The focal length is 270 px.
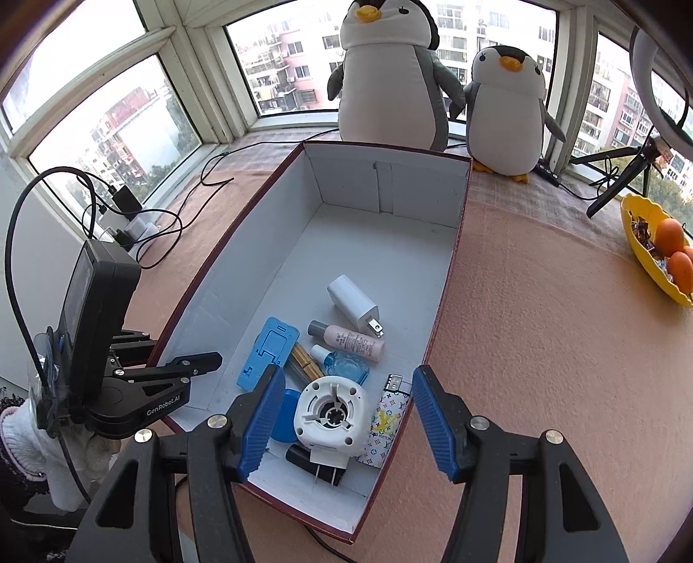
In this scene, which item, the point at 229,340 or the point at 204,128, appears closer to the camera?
the point at 229,340

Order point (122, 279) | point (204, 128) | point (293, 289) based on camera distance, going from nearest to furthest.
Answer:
point (122, 279), point (293, 289), point (204, 128)

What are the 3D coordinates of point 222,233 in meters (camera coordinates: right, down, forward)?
(-0.190, -0.102, 0.367)

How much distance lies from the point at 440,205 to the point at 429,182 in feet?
0.111

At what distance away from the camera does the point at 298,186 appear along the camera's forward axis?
28.7cm

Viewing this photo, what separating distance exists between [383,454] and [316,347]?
4.41 inches

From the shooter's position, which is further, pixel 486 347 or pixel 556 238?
pixel 556 238

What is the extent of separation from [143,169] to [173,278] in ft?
1.071

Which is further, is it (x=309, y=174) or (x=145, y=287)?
(x=145, y=287)

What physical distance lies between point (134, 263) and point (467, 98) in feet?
1.425

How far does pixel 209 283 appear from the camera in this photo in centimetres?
21.0

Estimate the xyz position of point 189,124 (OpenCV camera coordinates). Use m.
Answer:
(-0.388, -0.431, 0.462)

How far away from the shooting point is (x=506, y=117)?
252 mm

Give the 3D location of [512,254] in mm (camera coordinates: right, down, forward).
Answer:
(196, -55, 271)

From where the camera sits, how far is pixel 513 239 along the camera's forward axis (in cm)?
28.0

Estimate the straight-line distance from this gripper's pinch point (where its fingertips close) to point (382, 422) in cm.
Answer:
10.1

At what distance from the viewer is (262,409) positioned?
87mm

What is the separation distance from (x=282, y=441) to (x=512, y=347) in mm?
233

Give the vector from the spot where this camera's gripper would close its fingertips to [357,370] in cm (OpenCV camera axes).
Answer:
(0.7, 2.4, 9.7)

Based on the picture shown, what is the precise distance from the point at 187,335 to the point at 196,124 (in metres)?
0.586

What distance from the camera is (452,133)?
0.392 m

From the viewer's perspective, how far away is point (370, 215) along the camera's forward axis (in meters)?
0.329

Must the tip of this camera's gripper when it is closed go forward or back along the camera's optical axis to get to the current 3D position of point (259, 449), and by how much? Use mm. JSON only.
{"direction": "back", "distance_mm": 52}

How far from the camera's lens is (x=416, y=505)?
17.3 cm

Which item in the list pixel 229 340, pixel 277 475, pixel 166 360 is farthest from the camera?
pixel 229 340

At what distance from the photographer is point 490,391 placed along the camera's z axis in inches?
8.24

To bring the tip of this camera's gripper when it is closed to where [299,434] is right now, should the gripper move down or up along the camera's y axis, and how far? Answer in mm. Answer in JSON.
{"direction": "down", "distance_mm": 58}
